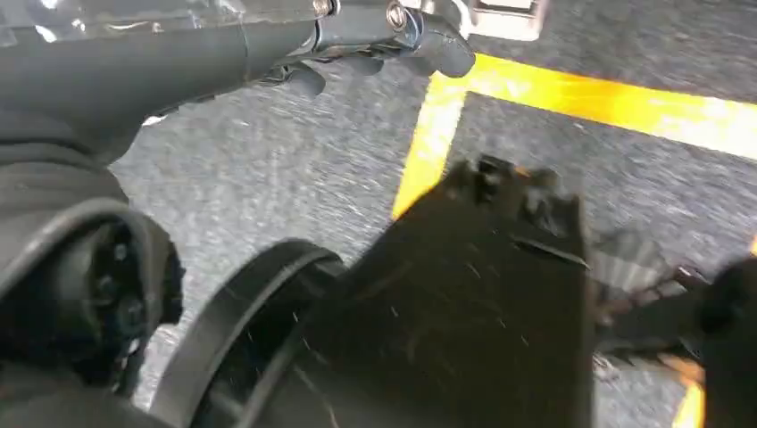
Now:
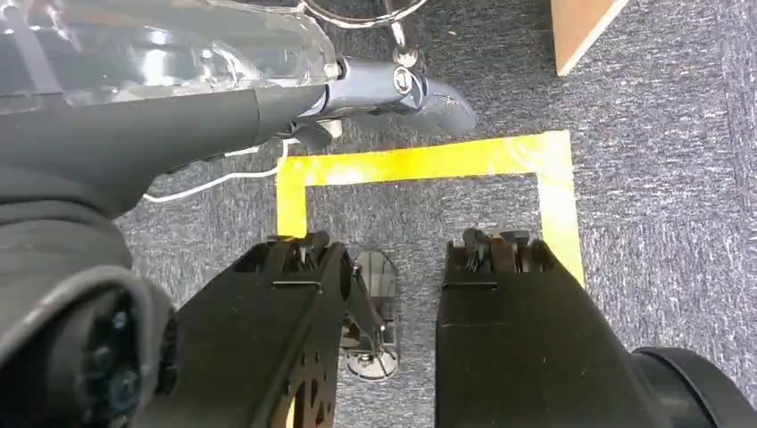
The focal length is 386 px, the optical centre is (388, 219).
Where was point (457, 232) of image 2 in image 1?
[636, 207]
